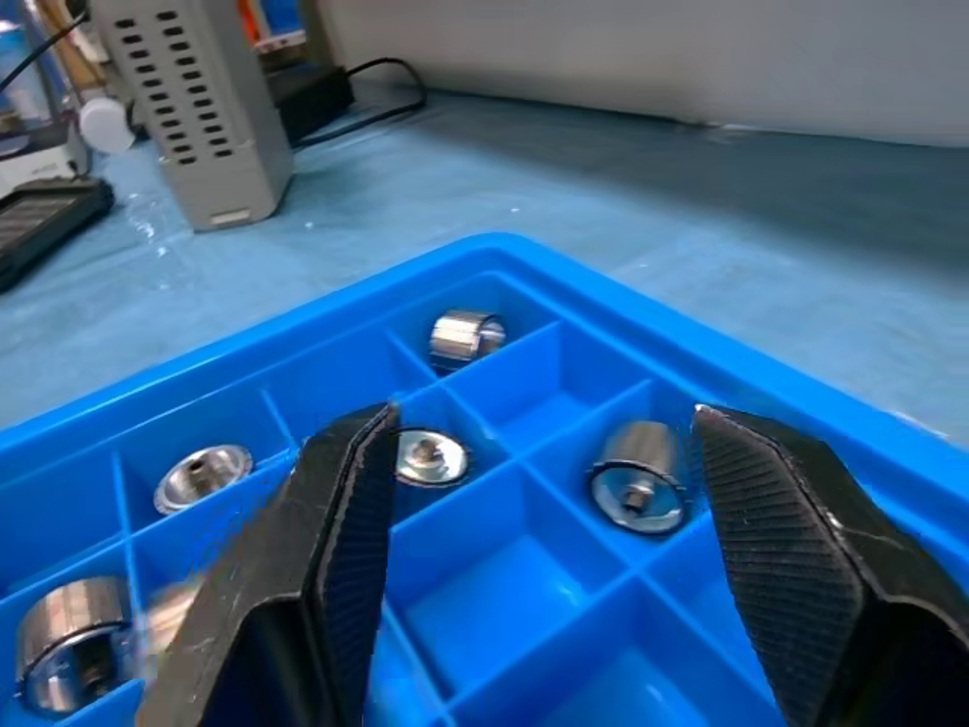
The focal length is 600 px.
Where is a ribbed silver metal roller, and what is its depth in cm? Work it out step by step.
Pixel: (465, 336)
Endpoints: (430, 351), (498, 318)
Size in pixels = sqrt((498 - 430)**2 + (351 - 318)**2) = 76 px
Actual size ~ 3.2 cm
Depth = focal length * actual size / size in pixels = 600 * 3.2 / 76 = 25.3 cm
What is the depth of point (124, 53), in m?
0.42
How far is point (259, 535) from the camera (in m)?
0.07
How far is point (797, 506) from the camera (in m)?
0.07
